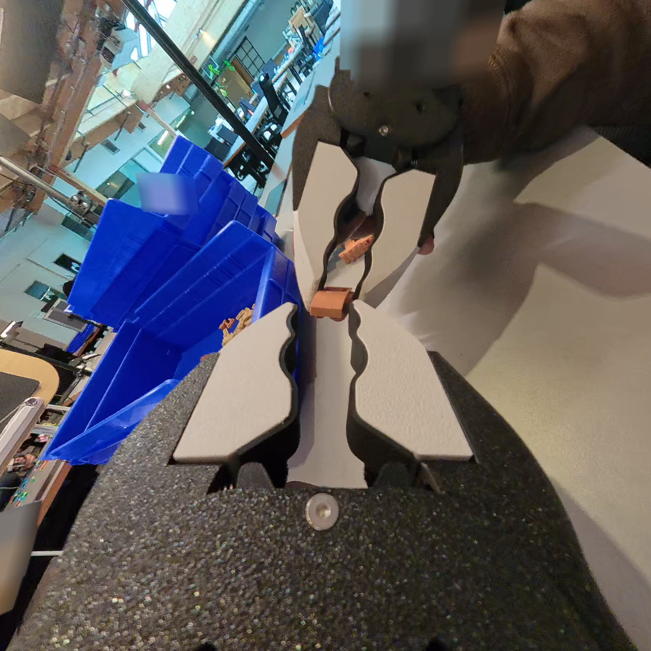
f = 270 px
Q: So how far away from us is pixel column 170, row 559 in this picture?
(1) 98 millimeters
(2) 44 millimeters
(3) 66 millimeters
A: 2
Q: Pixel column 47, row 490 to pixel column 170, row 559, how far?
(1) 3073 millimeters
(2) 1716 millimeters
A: 2
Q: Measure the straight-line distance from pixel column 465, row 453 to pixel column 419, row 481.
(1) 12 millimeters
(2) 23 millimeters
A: 1
